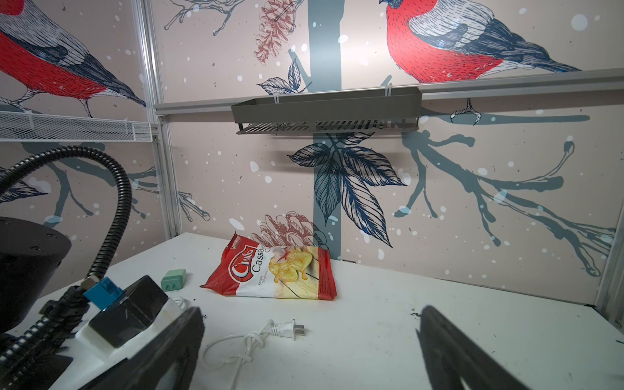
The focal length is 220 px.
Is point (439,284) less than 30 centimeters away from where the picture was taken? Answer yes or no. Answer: no
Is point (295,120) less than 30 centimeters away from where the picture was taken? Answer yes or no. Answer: no
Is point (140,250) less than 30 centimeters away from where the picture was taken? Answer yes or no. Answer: no
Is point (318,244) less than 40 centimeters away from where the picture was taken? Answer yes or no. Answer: no
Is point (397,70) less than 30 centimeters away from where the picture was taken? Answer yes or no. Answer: no
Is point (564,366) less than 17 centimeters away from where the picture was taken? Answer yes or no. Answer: no
